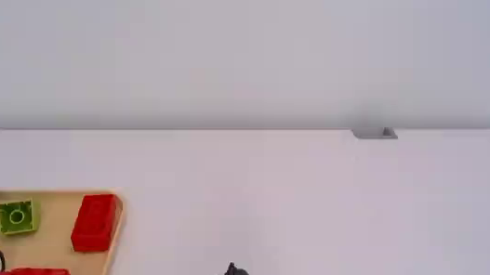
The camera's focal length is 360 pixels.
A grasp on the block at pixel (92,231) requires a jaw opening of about 4 cm.
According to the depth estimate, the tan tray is 35 cm from the camera.
